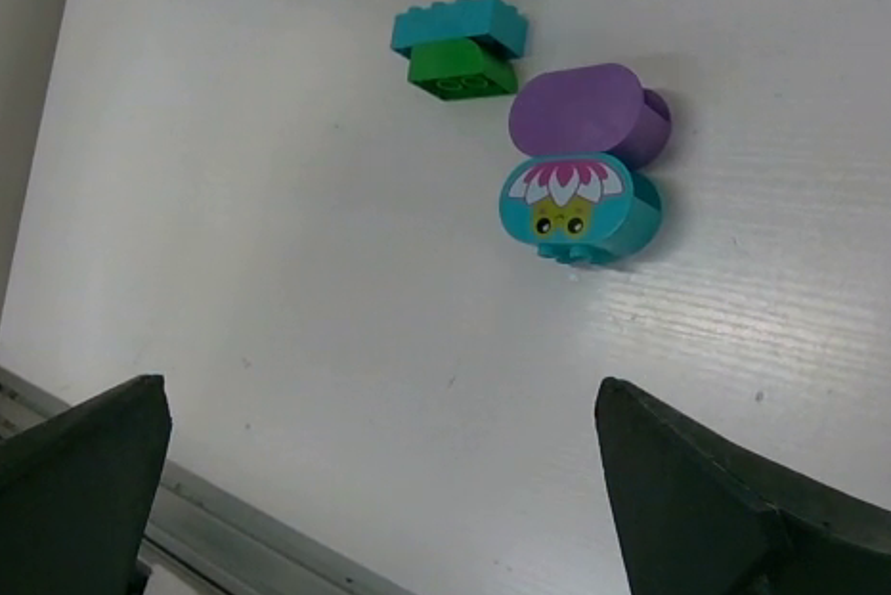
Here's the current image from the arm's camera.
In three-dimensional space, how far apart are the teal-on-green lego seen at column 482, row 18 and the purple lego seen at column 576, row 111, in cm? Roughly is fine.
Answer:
8 cm
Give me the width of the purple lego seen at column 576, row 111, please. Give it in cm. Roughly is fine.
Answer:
4 cm
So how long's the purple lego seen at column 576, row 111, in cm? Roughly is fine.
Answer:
7 cm
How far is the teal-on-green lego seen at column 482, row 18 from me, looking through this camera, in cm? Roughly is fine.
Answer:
36 cm
